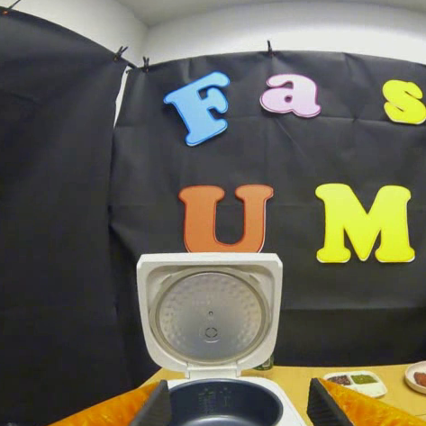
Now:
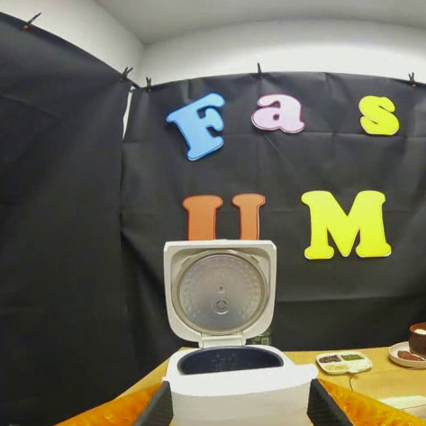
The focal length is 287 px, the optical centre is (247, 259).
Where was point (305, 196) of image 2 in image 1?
[320, 190]
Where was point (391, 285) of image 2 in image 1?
[412, 295]
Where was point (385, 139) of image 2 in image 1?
[412, 128]
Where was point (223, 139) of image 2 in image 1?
[227, 122]
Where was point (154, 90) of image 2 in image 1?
[152, 70]
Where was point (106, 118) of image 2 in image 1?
[97, 101]
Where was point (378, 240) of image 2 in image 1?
[401, 242]
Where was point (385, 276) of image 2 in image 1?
[406, 285]
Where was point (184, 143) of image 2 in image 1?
[182, 127]
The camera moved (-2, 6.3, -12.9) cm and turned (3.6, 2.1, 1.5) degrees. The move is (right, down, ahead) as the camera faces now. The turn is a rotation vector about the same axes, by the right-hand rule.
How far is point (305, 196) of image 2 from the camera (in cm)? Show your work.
In image 1: (320, 190)
Lens distortion: too large to triangulate
Estimated depth ~ 102.8 cm
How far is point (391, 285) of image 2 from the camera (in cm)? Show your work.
In image 1: (412, 295)
Lens distortion: too large to triangulate
Estimated depth ~ 97.4 cm
